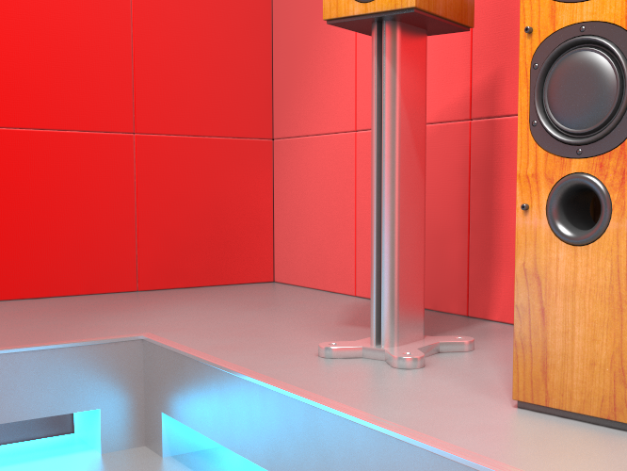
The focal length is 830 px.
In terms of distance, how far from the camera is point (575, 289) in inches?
44.8

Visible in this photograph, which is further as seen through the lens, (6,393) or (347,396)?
(6,393)

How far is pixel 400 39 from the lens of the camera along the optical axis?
1570 mm

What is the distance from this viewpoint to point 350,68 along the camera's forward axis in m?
2.53

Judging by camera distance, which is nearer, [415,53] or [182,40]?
[415,53]

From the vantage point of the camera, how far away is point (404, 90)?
1587 mm

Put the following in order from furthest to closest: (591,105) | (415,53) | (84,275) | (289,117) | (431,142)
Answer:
(289,117) → (84,275) → (431,142) → (415,53) → (591,105)

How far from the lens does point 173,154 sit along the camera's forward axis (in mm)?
2746

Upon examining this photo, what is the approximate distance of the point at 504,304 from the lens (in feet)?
6.60

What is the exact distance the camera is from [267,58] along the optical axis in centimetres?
292

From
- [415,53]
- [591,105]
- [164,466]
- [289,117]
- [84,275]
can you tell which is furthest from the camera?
[289,117]

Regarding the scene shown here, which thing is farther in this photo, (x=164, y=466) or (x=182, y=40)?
(x=182, y=40)

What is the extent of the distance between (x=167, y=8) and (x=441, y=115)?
1.04 meters

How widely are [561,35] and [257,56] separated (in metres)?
1.86

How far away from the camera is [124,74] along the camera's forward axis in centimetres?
265

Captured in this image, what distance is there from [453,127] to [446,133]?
0.03 metres

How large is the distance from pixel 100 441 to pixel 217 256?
1091 millimetres

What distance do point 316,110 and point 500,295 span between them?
977 millimetres

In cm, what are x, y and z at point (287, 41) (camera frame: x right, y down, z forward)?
(-9, -65, 284)

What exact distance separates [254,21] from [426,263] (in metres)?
1.14

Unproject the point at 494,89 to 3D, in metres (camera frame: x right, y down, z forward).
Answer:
(0.44, -0.35, 2.02)

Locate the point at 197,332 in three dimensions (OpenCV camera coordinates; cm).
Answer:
(-27, 22, 192)

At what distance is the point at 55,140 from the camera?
2.54m
